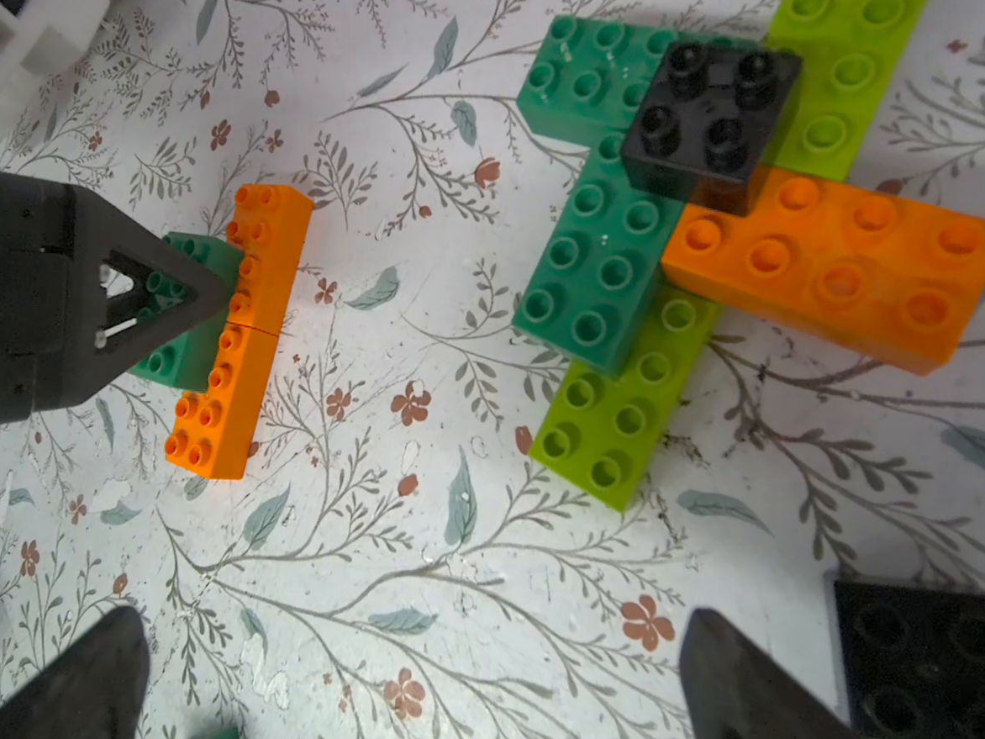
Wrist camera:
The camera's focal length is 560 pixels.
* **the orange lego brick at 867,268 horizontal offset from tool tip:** 11 centimeters to the right
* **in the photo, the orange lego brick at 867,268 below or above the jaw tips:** above
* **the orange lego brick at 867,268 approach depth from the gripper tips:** 6 centimeters
